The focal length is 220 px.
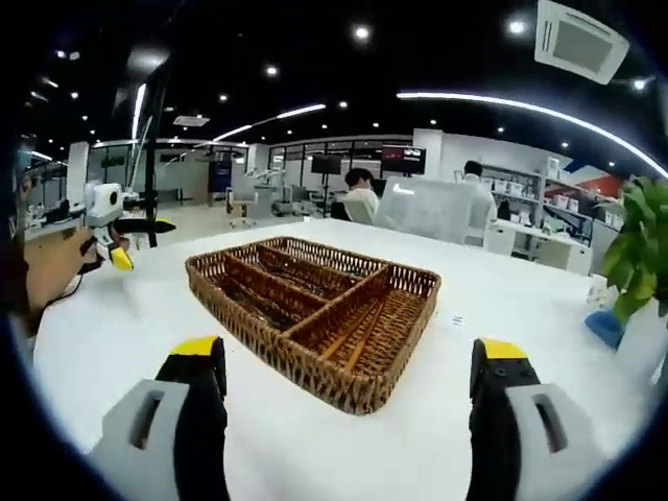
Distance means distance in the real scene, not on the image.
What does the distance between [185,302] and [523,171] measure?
555.8 cm

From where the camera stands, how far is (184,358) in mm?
70

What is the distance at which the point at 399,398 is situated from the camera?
0.165 meters

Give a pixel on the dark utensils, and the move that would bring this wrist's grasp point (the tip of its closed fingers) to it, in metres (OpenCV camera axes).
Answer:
(261, 304), offset (-0.132, 0.032, 0.165)

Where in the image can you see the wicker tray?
(313, 313)

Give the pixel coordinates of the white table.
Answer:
(459, 428)

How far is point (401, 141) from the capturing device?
5.072 m

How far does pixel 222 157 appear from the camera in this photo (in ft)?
16.584

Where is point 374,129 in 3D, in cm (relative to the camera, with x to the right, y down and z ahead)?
(74.0, -294.7, 518.9)

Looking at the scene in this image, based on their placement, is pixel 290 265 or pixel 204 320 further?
pixel 290 265

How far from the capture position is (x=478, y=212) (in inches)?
70.77

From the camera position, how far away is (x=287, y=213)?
5.071 metres

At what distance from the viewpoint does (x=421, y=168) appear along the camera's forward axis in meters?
2.698

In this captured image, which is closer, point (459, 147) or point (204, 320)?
point (204, 320)

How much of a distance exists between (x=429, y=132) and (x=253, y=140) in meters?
4.682

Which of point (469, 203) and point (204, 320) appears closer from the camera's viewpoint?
point (204, 320)

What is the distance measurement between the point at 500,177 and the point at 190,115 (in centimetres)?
732.7

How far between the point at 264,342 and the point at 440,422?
18.1 centimetres

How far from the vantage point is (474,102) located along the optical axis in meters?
2.939

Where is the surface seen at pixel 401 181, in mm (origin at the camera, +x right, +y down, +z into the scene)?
(282, -315, 1067)
